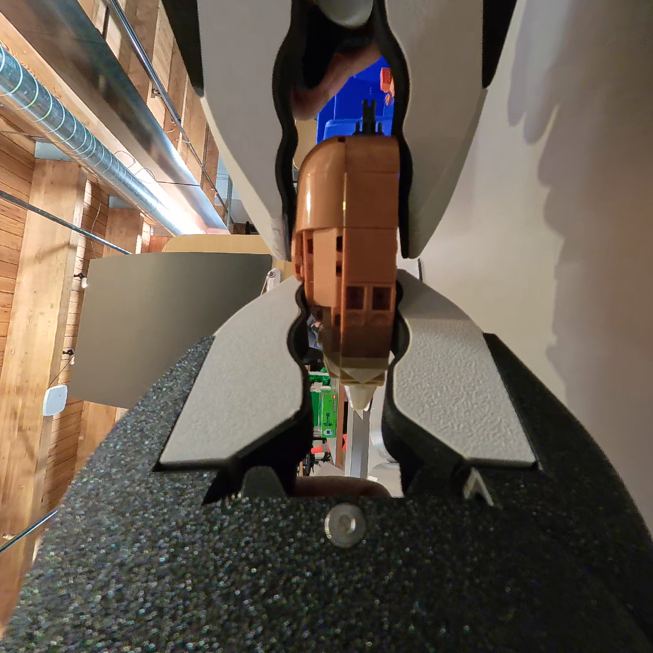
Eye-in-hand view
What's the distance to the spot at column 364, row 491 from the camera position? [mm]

106 mm

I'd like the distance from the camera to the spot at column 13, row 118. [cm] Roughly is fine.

287 cm

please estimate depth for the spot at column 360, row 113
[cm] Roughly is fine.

48 cm

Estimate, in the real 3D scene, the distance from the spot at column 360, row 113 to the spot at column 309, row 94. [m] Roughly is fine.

0.42 m

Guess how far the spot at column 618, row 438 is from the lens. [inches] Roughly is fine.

4 in

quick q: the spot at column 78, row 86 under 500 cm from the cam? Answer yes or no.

yes

